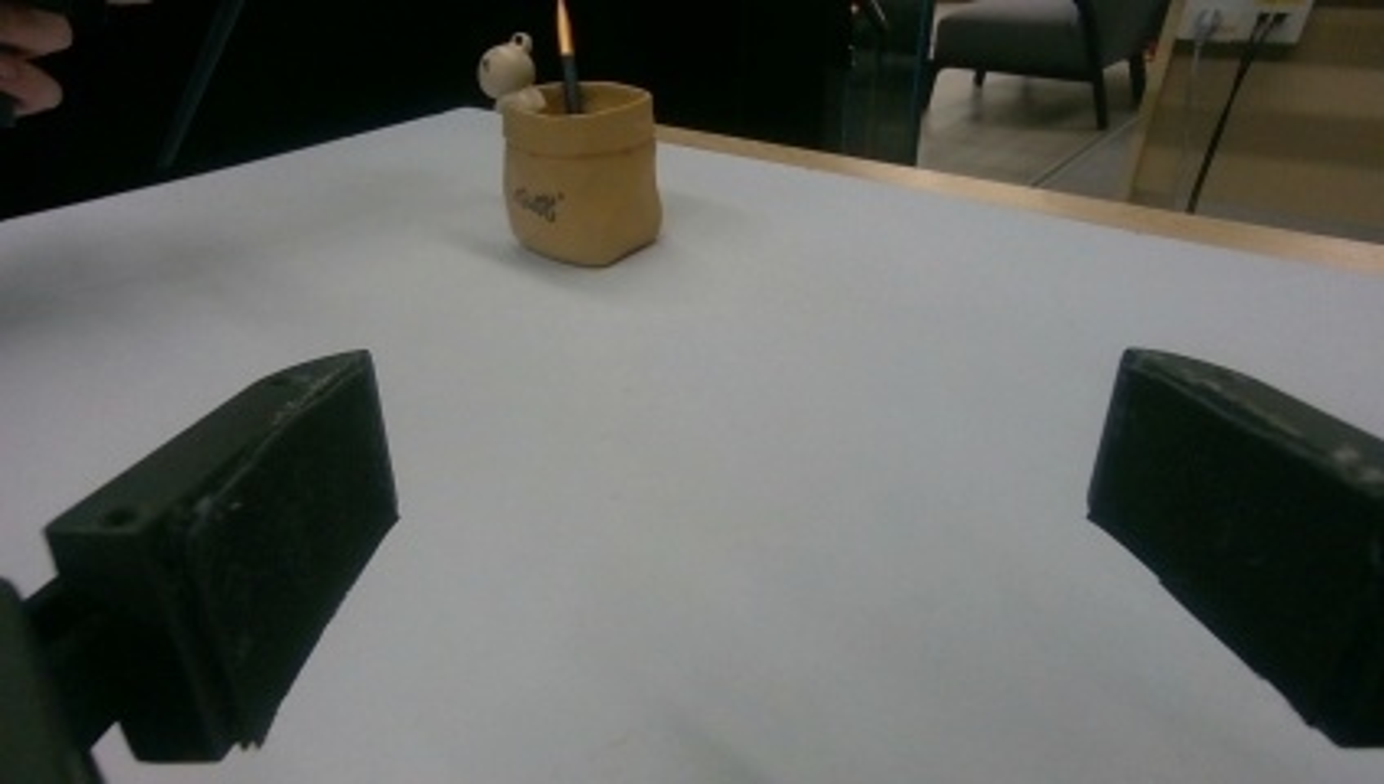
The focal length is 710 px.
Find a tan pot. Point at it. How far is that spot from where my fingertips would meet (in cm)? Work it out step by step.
Where the fingertips would meet: at (747, 433), depth ≈ 11.2 cm
Tan pot: at (582, 204), depth ≈ 35.0 cm
Ahead = object depth - fingertip depth = 35.0 - 11.2 = 23.8 cm
Right of the fingertips ≈ -6.2 cm
Down from the fingertips ≈ -9.9 cm
Total distance = √(ahead² + right² + down²) = √(23.8² + (-6.2)² + (-9.9)²) = 26.5 cm
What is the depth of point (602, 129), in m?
0.332
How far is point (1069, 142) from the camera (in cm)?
289.0
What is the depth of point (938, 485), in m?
0.220
